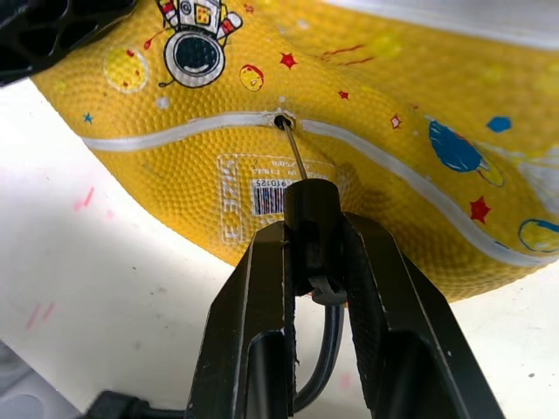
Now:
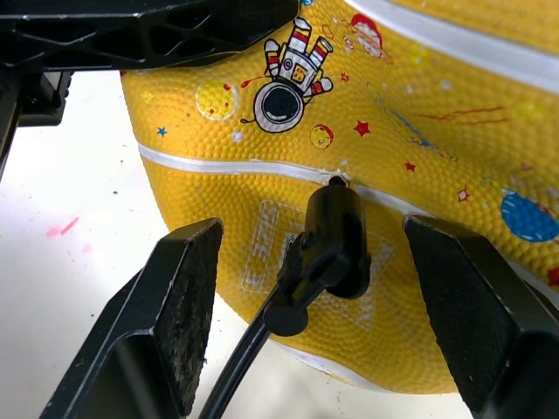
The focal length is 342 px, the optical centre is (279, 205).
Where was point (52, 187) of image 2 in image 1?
[61, 164]
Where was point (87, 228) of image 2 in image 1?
[104, 195]
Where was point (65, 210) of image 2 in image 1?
[80, 183]
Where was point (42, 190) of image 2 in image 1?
[54, 169]
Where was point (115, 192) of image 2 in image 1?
hidden
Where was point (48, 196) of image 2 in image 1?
[61, 174]
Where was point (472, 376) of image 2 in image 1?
on the gripper
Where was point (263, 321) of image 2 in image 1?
on the gripper
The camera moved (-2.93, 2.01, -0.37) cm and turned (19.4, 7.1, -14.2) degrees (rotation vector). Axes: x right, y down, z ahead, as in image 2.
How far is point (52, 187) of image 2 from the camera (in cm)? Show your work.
Match in image 1: (61, 164)
Lens distortion: small
With the camera's turn undone = (61, 164) rotated by (-19.4, -7.1, 14.2) degrees = (3, 219)
Shift in x = 3 - 52 = -49 px
Pixels from centre = 3 - 279 = -276 px
Depth = (focal length * move right - pixels from centre * move ahead) / shift = (342 * (-2.93) - (-276) * (-0.37)) / (-49) = (-1002.06 - 102.12) / (-49) = -1104.18 / (-49) = 22.5 cm
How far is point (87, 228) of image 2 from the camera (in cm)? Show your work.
Match in image 1: (104, 195)
Lens distortion: small
With the camera's turn undone = (104, 195) rotated by (-19.4, -7.1, 14.2) degrees = (35, 263)
Shift in x = 35 - 87 = -52 px
Pixels from centre = 35 - 279 = -244 px
Depth = (focal length * move right - pixels from centre * move ahead) / shift = (342 * (-2.93) - (-244) * (-0.37)) / (-52) = (-1002.06 - 90.28) / (-52) = -1092.34 / (-52) = 21.0 cm
